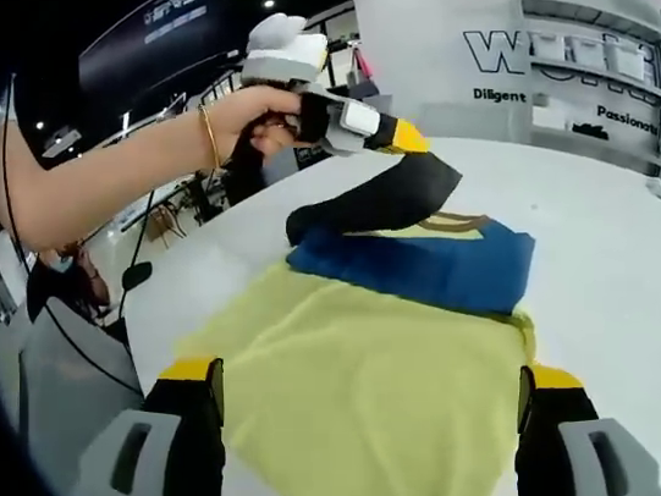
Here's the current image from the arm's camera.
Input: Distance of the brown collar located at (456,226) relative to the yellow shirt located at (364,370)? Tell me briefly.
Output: Somewhere around 25.8 centimeters.
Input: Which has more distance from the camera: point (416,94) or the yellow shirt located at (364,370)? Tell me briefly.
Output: Point (416,94), by depth.
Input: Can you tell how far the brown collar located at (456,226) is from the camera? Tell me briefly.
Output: Around 35.2 centimeters.
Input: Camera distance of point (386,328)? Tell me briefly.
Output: 23.9 centimeters.
